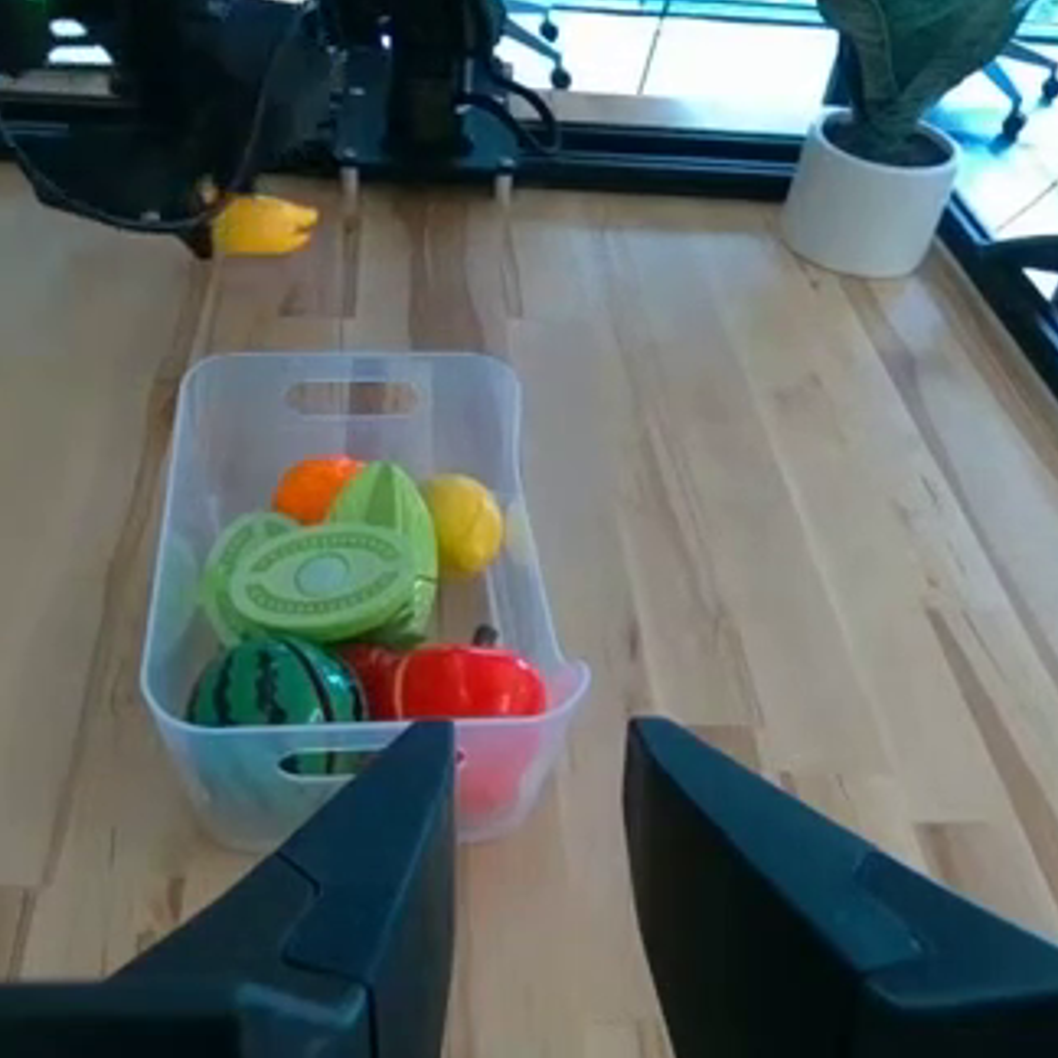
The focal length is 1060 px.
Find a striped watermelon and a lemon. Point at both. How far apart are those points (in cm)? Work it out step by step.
Striped watermelon: at (269, 690), depth ≈ 34.5 cm
Lemon: at (462, 524), depth ≈ 40.8 cm
Offset in the image plane ≈ 8.6 cm
Depth offset = 40.8 − 34.5 = 6.3 cm
Straight-line distance = √(offset in the image plane² + depth offset²) = √(8.6² + 6.3²) = 10.7 cm
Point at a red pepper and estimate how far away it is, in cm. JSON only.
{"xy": [455, 690], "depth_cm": 35.0}
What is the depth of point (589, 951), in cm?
35.4
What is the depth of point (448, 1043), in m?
0.328
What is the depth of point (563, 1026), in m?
0.335
